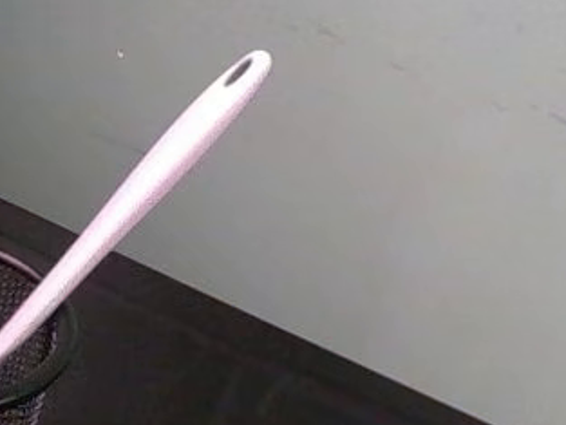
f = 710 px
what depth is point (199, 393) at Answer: About 36.1 centimetres.
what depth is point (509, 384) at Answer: About 75.4 centimetres.
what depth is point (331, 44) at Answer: About 68.8 centimetres.
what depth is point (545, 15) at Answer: About 64.0 centimetres.
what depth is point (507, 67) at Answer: About 66.0 centimetres.
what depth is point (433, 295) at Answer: About 74.3 centimetres.
